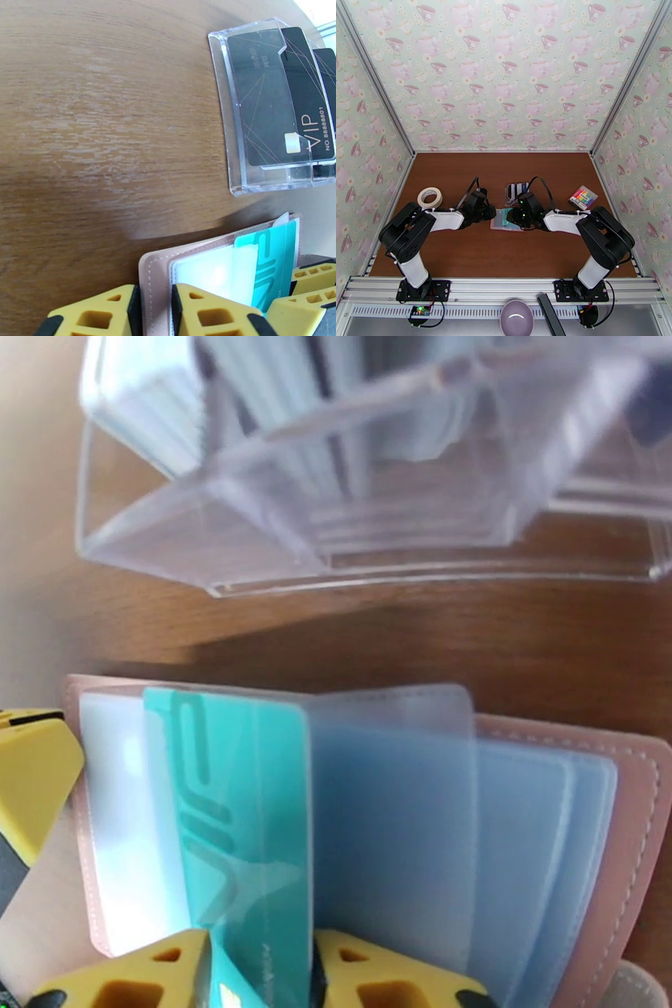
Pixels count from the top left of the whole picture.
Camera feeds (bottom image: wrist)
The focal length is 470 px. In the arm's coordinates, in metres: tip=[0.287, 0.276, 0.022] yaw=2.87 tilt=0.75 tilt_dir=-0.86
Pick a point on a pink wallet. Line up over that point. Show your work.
Pink wallet: pixel (638, 800)
Going straight down, the gripper lands at: (286, 935)
Offset right in the picture ~ 0.064 m
Offset up in the picture ~ 0.034 m
Picture right, in the arm's axes = (cos(yaw), sin(yaw)) = (cos(2.87), sin(2.87)) = (-0.963, 0.268)
Picture up, in the arm's axes = (-sin(yaw), cos(yaw)) = (-0.268, -0.963)
Move = offset right * picture right + offset up * picture up = 0.064 * (-0.963, 0.268) + 0.034 * (-0.268, -0.963) = (-0.071, -0.016) m
Goal = tip + move = (0.287, 0.276) + (-0.071, -0.016) = (0.216, 0.260) m
Length of the move = sqrt((-0.071)**2 + (-0.016)**2) = 0.073 m
Lined up to begin with (within 0.02 m)? 0.073 >= 0.02, so no
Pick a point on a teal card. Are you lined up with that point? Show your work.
Teal card: pixel (228, 800)
Going straight down, the gripper lands at: (286, 935)
Offset right in the picture ~ -0.004 m
Offset up in the picture ~ 0.032 m
Picture right, in the arm's axes = (cos(yaw), sin(yaw)) = (cos(2.87), sin(2.87)) = (-0.963, 0.268)
Picture up, in the arm's axes = (-sin(yaw), cos(yaw)) = (-0.268, -0.963)
Move = offset right * picture right + offset up * picture up = -0.004 * (-0.963, 0.268) + 0.032 * (-0.268, -0.963) = (-0.005, -0.032) m
Goal = tip + move = (0.287, 0.276) + (-0.005, -0.032) = (0.282, 0.244) m
Length of the move = sqrt((-0.005)**2 + (-0.032)**2) = 0.032 m
Lined up (within 0.02 m)? 0.032 >= 0.02, so no
